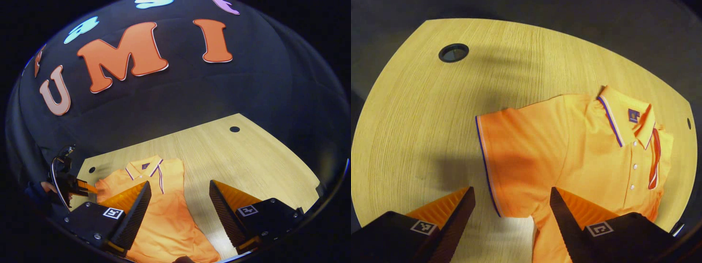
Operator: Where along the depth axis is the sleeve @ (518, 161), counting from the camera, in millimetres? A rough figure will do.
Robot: It's 196 mm away.
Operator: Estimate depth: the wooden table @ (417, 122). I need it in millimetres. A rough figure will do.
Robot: Looks like 177 mm.
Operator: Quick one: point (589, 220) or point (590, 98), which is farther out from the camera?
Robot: Point (590, 98) is farther.
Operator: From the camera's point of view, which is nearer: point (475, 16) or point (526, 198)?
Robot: Point (526, 198) is nearer.
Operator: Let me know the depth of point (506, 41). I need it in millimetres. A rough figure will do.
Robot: Somewhere near 242 mm.
